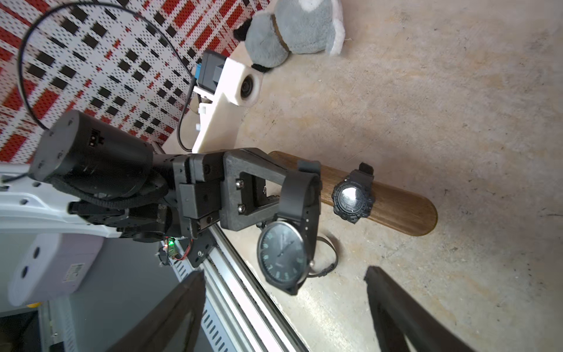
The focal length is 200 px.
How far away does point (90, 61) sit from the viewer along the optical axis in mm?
431

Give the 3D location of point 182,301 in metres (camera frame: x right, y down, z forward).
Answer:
(-0.039, 0.046, 0.076)

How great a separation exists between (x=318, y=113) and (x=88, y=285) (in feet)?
2.459

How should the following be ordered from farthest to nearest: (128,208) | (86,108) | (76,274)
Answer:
(76,274) > (86,108) > (128,208)

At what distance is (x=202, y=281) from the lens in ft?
0.312

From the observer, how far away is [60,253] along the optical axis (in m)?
0.473

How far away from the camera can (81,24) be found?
0.394 m

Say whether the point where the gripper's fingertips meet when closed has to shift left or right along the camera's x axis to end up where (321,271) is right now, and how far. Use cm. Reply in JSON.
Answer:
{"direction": "right", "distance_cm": 6.5}

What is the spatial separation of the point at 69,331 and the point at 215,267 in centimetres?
46.5

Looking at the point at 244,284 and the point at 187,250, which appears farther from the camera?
the point at 187,250

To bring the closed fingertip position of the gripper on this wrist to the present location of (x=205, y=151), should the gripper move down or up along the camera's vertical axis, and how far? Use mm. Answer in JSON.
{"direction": "up", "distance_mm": 70}

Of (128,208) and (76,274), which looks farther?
(76,274)

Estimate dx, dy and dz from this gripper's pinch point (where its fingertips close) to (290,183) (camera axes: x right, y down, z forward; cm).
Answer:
(0.5, -4.3, 5.1)

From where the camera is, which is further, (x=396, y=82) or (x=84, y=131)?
(x=396, y=82)

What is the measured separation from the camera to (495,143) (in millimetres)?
299

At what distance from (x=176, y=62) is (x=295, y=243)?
24.38 inches

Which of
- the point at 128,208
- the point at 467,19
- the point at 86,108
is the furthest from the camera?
the point at 86,108

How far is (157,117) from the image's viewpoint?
59.2cm

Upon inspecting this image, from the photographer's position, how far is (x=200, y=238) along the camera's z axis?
1.455ft

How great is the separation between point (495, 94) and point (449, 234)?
0.227 metres

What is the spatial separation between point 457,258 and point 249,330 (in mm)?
352

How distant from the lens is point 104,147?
152mm

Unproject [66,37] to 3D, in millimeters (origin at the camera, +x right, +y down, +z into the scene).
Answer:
(-430, -250, 389)

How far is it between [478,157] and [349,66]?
0.282 meters

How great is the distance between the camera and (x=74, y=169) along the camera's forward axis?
142mm

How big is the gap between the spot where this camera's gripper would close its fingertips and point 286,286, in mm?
42

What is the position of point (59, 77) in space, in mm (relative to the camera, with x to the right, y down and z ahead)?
(-468, -186, 410)
